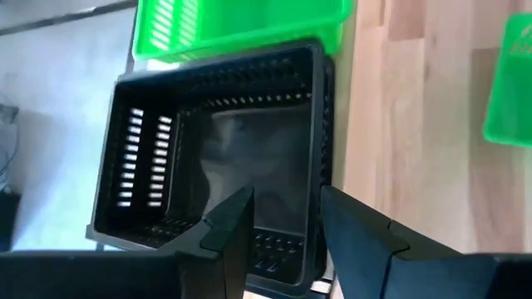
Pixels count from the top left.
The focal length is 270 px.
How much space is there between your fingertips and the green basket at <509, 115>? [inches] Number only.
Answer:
11.3
